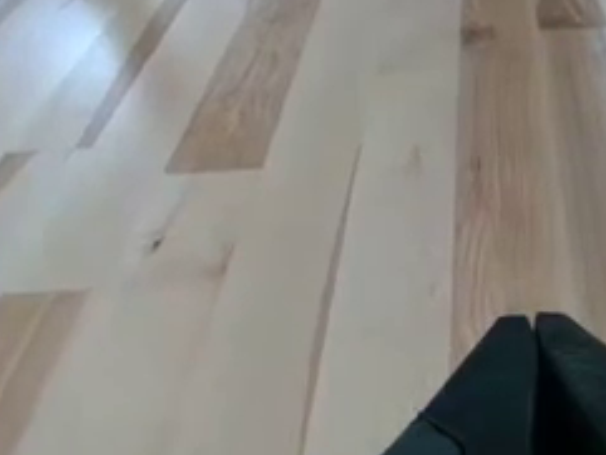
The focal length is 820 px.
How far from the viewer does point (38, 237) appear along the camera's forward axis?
0.366m

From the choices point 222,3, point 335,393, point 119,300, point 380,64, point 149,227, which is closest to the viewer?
point 335,393

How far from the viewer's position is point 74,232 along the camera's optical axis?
0.365 m

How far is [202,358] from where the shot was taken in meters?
0.292

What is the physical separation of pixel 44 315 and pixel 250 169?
10.5 cm

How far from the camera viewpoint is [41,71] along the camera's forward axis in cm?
49.6

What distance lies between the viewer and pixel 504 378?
0.266 feet

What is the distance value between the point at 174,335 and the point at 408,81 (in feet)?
0.605

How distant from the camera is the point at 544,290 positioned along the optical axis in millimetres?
281

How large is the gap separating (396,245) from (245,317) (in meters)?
0.063

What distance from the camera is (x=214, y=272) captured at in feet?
1.067

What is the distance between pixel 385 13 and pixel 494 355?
415 mm

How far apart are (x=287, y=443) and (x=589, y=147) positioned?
0.605 feet

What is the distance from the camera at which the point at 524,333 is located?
95 mm

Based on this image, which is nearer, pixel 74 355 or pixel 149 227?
pixel 74 355

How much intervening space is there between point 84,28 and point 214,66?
0.118 meters

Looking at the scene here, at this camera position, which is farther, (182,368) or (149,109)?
(149,109)

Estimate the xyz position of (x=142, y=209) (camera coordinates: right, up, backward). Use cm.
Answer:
(-6.6, 0.7, -36.8)

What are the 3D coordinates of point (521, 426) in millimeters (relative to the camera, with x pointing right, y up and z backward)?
(19, -18, -71)

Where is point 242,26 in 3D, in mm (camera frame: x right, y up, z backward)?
(-33, 119, -498)

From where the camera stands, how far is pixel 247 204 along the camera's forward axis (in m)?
0.357

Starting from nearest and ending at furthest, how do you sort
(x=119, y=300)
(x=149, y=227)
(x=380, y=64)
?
(x=119, y=300) → (x=149, y=227) → (x=380, y=64)

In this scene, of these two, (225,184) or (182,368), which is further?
(225,184)
